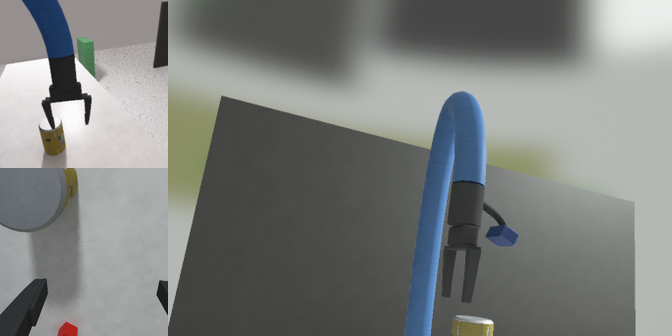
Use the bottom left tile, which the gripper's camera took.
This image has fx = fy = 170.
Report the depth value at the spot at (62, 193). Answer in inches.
5.2 inches
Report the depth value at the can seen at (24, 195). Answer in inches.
5.3 inches
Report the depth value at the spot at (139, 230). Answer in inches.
10.0 inches
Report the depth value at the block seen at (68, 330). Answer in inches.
12.8 inches
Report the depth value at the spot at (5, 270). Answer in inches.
11.6 inches
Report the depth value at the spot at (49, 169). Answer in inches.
4.9 inches
